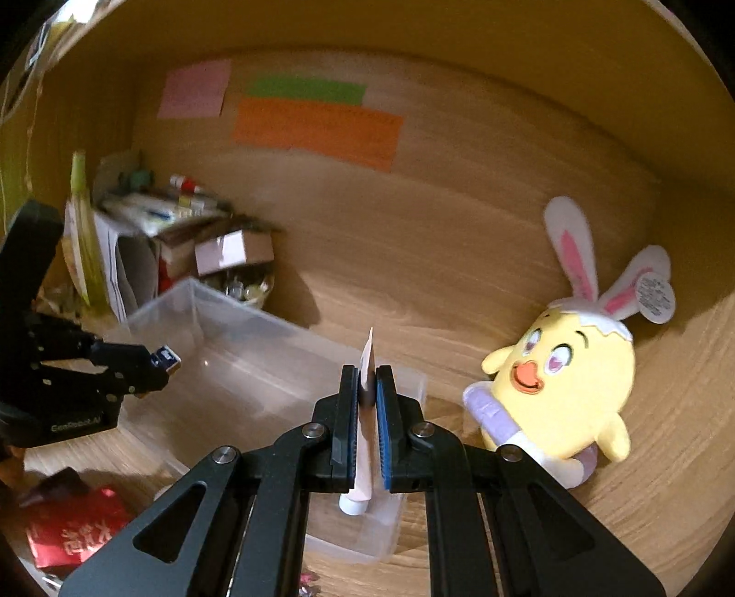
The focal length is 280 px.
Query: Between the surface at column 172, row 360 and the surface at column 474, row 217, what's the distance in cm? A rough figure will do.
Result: 31 cm.
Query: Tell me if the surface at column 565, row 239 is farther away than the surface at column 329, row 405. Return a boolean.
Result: True
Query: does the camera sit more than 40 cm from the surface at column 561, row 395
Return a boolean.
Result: False
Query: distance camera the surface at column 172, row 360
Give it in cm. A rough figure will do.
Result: 18 cm.
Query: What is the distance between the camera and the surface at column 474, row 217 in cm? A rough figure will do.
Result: 27 cm.
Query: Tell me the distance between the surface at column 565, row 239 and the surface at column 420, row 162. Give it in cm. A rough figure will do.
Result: 17 cm.
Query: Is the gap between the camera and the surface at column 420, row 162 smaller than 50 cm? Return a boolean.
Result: True
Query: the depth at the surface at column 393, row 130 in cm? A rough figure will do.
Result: 25 cm.
